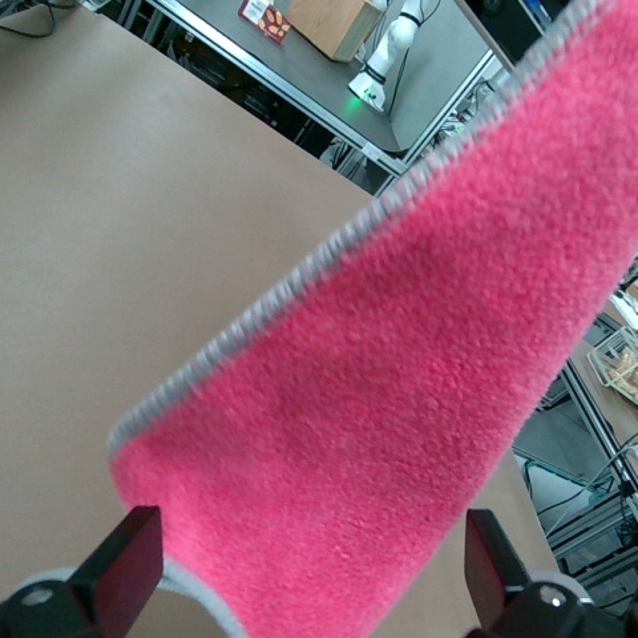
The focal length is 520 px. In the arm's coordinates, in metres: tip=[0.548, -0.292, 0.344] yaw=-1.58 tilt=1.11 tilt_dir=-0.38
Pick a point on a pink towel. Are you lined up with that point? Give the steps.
Pink towel: pixel (313, 455)
Spot straight below the gripper: (244, 579)
Gap right in the image ~ -0.003 m
Gap up in the image ~ 0.023 m
Image right, in the arm's axes = (cos(yaw), sin(yaw)) = (cos(-1.58), sin(-1.58)) = (-0.009, -1.000)
Image up, in the arm's axes = (-sin(yaw), cos(yaw)) = (1.000, -0.009)
Move = gap right * image right + gap up * image up = -0.003 * (-0.009, -1.000) + 0.023 * (1.000, -0.009) = (0.023, 0.003) m
Goal = tip + move = (0.548, -0.292) + (0.023, 0.003) = (0.571, -0.289) m
Distance to move = sqrt(0.023**2 + 0.003**2) = 0.023 m
Lined up (within 0.02 m)? 0.023 >= 0.02, so no
